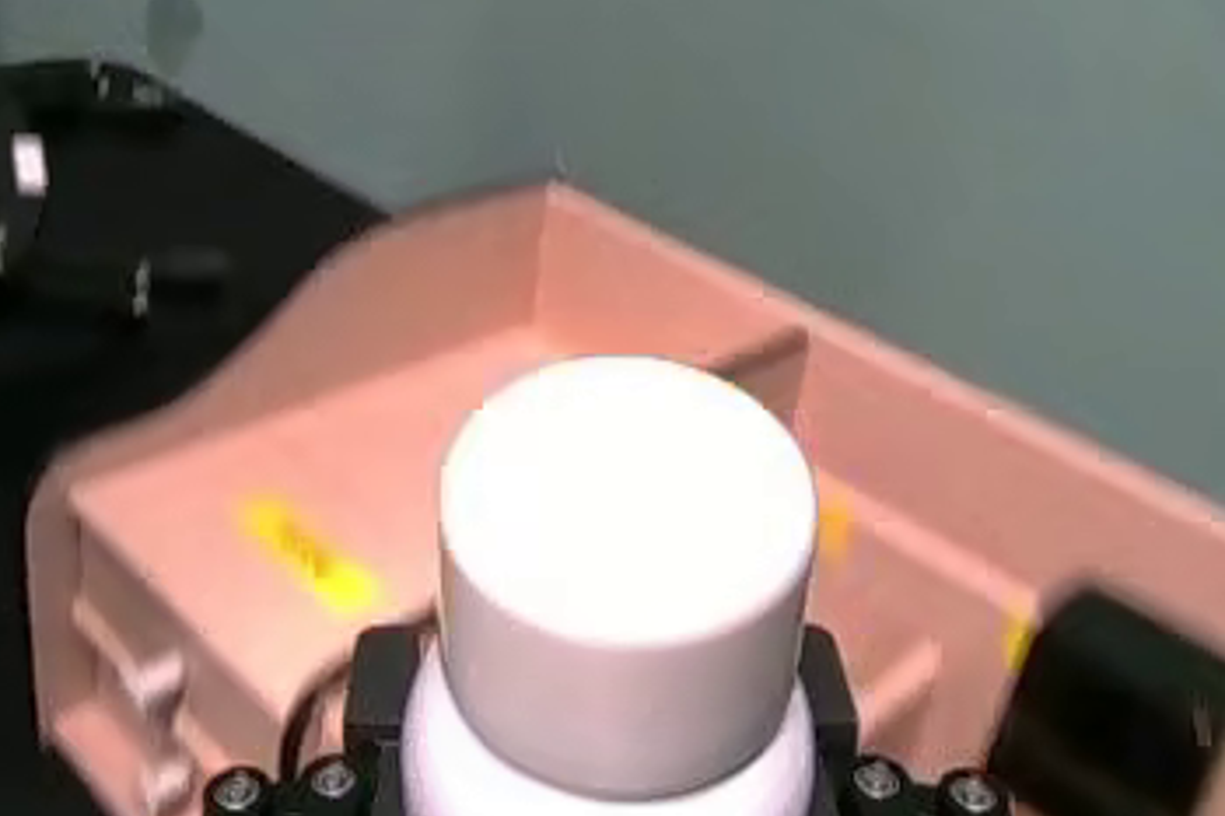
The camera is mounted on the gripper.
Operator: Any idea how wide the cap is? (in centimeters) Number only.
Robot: 3.1
